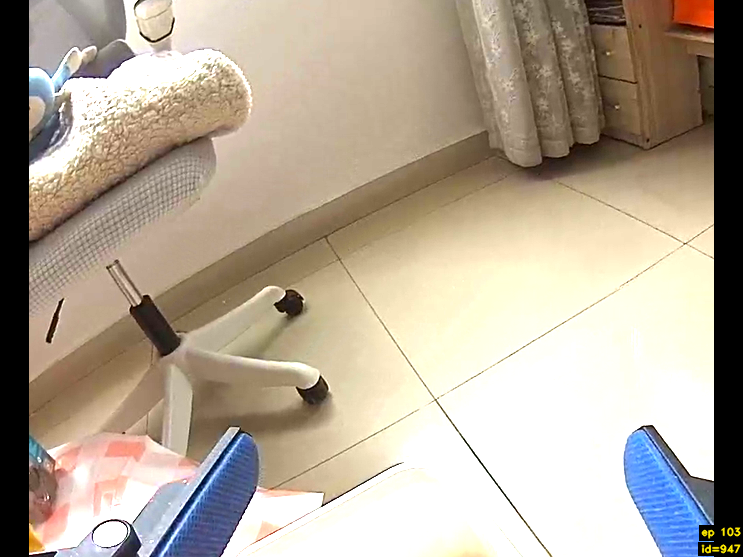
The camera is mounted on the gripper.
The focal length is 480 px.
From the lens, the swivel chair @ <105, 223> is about 0.527 metres away.
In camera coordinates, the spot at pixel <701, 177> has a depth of 0.994 metres.
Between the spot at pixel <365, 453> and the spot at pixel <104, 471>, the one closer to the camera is the spot at pixel <104, 471>.
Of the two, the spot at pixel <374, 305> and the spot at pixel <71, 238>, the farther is the spot at pixel <374, 305>.
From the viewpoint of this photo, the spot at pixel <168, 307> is 1.360 metres away.
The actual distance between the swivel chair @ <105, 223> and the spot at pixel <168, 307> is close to 0.891 metres.
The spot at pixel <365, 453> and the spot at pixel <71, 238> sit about 0.533 metres from each other.
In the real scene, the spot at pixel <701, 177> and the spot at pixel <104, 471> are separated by 1.355 metres, point to point.
